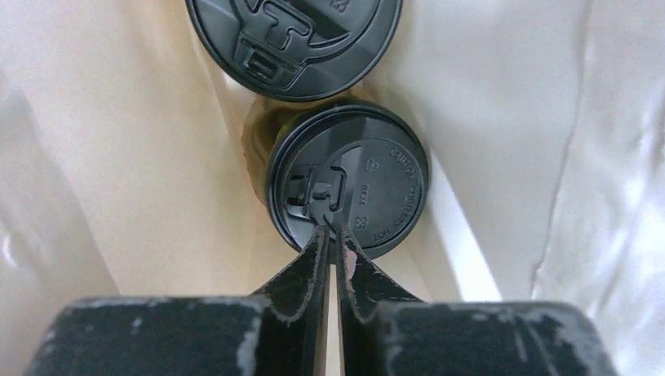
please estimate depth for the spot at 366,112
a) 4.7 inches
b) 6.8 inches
b)
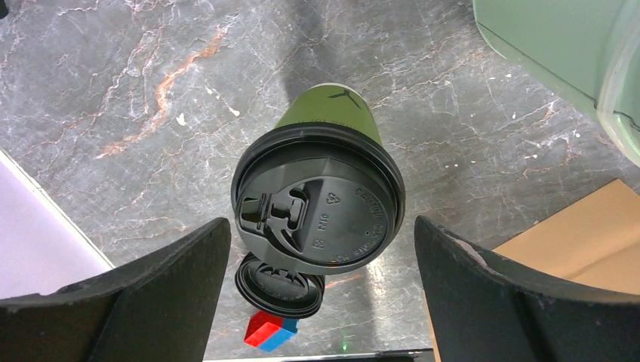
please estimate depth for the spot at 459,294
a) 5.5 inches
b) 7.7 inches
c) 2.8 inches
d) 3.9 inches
d)
